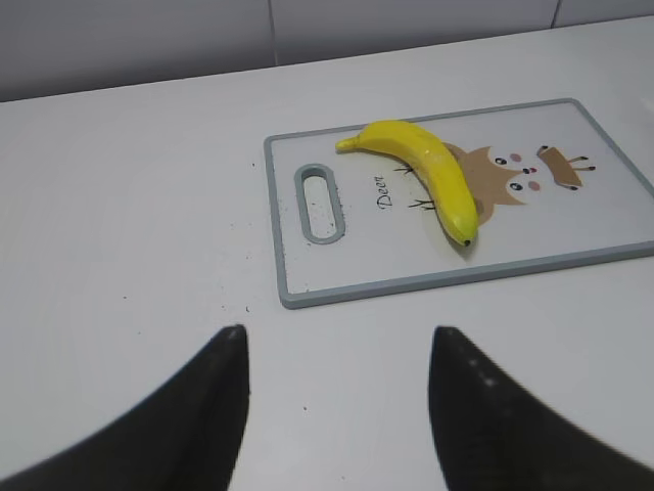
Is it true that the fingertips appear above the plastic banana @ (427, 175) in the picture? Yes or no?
No
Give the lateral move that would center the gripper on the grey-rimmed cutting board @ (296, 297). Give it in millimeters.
30 millimeters to the left
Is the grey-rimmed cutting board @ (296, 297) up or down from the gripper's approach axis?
Down
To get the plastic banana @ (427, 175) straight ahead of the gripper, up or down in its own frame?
Down
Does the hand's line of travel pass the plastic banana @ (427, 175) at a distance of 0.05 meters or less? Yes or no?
No
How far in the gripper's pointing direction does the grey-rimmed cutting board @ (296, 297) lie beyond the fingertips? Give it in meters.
About 0.268 meters
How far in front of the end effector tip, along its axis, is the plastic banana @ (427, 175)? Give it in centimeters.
About 36.5 centimeters
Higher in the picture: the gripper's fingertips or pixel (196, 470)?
The gripper's fingertips
